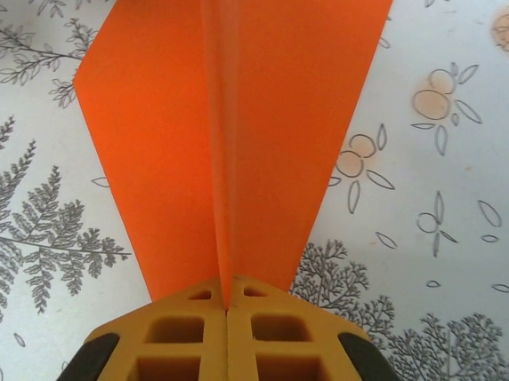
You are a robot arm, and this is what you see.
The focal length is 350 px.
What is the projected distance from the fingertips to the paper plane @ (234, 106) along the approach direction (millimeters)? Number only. 49
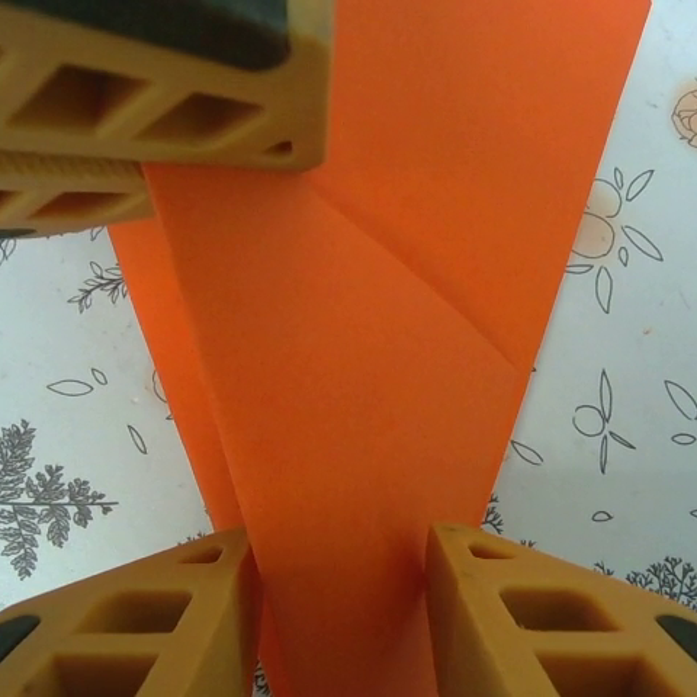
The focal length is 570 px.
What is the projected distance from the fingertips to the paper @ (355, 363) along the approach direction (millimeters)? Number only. 24
